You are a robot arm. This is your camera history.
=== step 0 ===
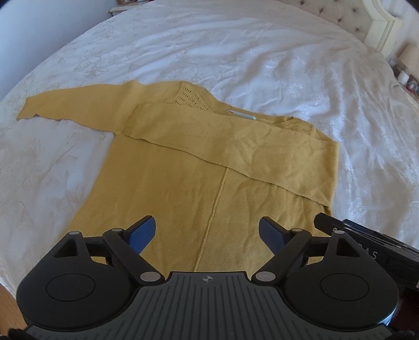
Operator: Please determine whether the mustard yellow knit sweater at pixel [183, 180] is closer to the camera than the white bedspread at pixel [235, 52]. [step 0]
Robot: Yes.
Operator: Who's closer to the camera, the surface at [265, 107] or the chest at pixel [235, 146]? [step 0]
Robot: The chest at pixel [235, 146].
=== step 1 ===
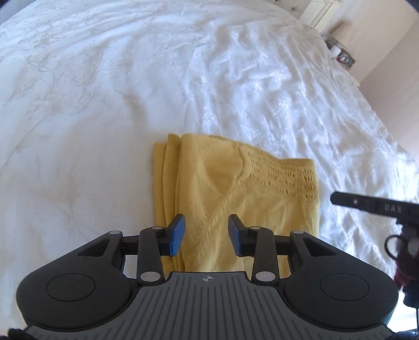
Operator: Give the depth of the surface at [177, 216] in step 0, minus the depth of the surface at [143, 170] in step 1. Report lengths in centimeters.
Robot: 5.6 cm.
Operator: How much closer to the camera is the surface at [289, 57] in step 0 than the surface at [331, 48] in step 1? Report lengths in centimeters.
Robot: 72.5 cm.
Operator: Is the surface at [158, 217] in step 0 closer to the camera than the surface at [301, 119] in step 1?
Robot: Yes.
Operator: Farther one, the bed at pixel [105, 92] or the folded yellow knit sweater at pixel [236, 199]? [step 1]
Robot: The bed.
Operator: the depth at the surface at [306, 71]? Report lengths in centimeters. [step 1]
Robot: Approx. 55.4 cm.
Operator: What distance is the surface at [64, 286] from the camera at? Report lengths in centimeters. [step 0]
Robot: Approx. 4.5 cm.
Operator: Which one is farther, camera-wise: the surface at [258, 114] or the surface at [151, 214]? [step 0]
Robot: The surface at [258, 114].
